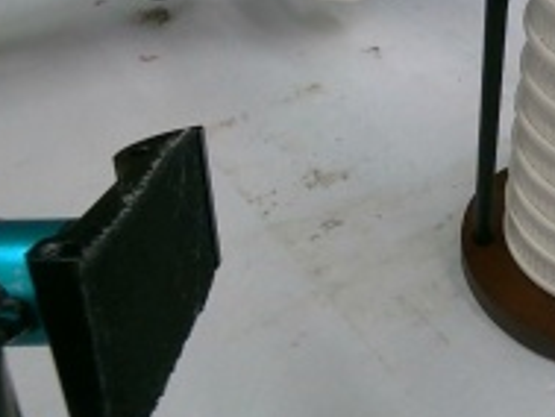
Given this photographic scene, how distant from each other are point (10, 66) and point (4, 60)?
0.43 inches

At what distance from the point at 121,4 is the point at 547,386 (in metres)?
0.383

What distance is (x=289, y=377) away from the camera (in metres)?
0.225

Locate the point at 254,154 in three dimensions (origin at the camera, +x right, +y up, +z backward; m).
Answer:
(-0.010, 0.027, -0.319)

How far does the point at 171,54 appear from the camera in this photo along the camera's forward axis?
403 mm

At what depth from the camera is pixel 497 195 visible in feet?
0.832

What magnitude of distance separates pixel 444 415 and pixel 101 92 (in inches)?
10.60

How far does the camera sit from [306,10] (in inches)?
16.65

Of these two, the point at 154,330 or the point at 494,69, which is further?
the point at 494,69

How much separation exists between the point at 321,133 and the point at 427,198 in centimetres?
7.1

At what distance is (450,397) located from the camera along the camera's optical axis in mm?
208

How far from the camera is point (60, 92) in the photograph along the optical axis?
38.8 cm

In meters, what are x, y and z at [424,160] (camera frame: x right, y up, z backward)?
(0.070, 0.023, -0.297)

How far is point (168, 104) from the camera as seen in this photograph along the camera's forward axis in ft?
1.192

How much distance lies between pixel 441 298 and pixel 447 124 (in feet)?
0.359

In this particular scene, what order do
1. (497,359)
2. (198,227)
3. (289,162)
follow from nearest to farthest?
(198,227) < (497,359) < (289,162)

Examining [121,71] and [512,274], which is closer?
[512,274]

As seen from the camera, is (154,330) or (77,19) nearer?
(154,330)

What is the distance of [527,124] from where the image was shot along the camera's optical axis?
0.189 m

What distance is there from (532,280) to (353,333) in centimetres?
6.8

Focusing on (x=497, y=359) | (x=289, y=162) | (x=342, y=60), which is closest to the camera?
(x=497, y=359)

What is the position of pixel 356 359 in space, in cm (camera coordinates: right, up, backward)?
(2.8, -5.3, -22.5)

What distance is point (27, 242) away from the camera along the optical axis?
0.088 meters
